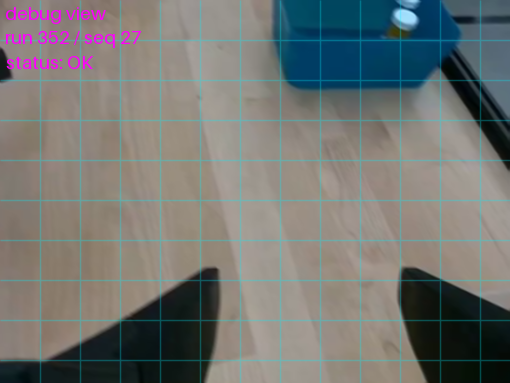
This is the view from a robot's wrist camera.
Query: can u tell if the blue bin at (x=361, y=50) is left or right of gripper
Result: Right
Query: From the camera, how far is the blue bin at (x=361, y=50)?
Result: Approx. 37.8 centimetres
